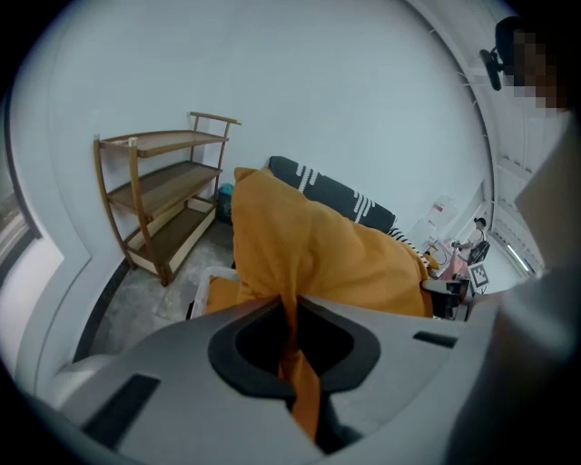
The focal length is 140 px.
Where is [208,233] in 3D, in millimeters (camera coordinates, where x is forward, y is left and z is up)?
(941, 611, -43)

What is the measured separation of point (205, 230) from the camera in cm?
91.3

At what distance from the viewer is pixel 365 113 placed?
0.82m

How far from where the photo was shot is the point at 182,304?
54.2 centimetres

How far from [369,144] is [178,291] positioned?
1705 millimetres

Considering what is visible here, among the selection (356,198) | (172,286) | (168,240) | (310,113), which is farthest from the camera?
(356,198)

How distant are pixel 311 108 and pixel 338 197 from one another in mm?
752

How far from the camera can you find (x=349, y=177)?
1145mm

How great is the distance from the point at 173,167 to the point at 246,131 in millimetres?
559

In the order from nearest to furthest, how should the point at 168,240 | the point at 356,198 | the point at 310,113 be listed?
the point at 168,240
the point at 310,113
the point at 356,198

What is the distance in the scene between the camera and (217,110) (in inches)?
28.66

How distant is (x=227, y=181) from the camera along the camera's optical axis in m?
1.06

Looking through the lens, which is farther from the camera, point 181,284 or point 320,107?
point 320,107

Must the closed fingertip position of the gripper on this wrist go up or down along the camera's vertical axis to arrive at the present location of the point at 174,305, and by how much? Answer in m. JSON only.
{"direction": "down", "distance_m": 0.340}

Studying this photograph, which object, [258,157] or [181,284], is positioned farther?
[258,157]

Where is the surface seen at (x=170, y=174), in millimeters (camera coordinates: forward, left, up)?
(588, 663, 297)

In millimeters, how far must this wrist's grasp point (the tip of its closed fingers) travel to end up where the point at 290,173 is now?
1029

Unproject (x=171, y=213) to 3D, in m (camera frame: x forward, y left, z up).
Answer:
(0.820, 0.872, 0.106)

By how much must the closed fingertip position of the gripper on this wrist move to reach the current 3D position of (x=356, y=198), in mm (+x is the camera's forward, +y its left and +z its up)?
(1101, -625, 337)

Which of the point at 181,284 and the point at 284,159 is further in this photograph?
the point at 284,159

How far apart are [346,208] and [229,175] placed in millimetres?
1076

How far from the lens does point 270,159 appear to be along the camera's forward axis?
3.252ft

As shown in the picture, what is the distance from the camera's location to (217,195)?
0.97 m

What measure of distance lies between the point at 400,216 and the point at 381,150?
0.94 m

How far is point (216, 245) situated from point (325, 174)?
1036mm

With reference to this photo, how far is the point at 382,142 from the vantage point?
95.7cm

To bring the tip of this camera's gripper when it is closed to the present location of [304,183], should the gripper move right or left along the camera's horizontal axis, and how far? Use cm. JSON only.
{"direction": "right", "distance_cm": 11.2}
